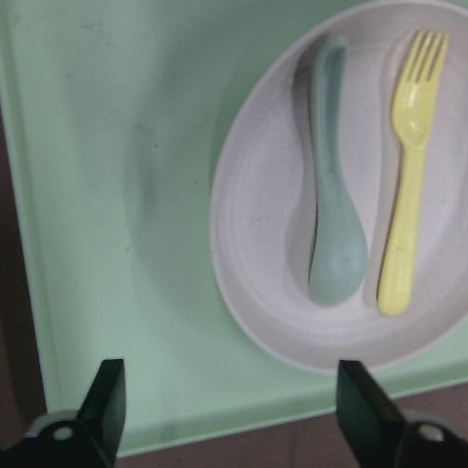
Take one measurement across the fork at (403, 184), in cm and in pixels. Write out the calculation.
True size ≈ 17.5 cm
Endpoints: (385, 314), (426, 30)
Size in pixels = sqrt((426 - 385)^2 + (314 - 30)^2) = 287 px
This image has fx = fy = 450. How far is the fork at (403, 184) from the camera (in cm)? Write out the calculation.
Distance = focal length * true size / size in pixels = 450 * 17.5 / 287 = 27.4 cm
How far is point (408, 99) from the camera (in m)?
0.27
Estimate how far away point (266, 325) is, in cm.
28.4
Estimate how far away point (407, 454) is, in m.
0.12
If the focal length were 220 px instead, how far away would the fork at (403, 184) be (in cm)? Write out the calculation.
Distance = focal length * true size / size in pixels = 220 * 17.5 / 287 = 13.4 cm
